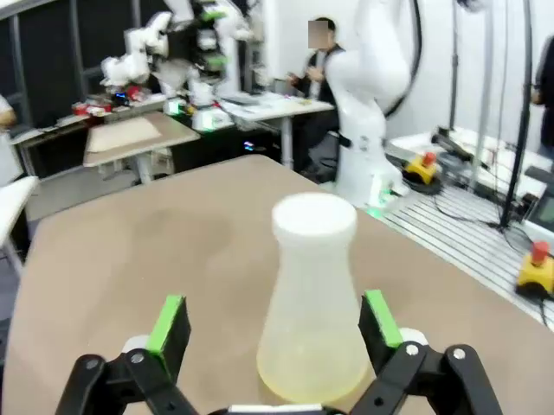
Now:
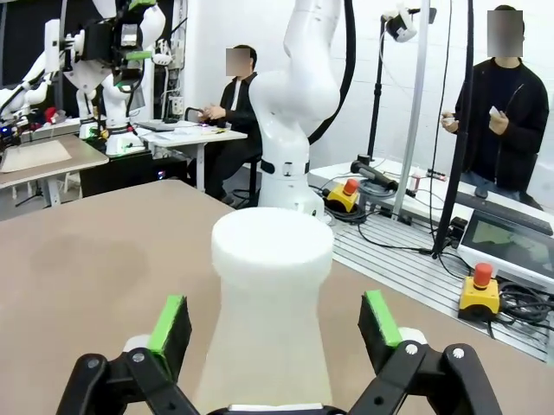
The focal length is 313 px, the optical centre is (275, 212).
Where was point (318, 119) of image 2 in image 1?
[390, 97]
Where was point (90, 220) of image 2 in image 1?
[184, 194]
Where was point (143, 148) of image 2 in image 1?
[229, 123]
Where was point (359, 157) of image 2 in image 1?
[439, 129]
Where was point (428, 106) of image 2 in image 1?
[508, 75]
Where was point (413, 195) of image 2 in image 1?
[487, 168]
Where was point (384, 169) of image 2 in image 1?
[464, 140]
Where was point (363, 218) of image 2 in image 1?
[440, 189]
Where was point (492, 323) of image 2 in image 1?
[545, 301]
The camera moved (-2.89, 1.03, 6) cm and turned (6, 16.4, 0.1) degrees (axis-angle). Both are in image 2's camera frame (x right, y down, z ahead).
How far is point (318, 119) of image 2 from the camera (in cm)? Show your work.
Same point in image 1: (390, 97)
Lens distortion: too large to triangulate
Depth by eye ≈ 62.6 cm
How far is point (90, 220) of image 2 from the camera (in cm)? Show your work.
Same point in image 1: (184, 194)
Lens distortion: too large to triangulate
Depth by eye ≈ 50.0 cm
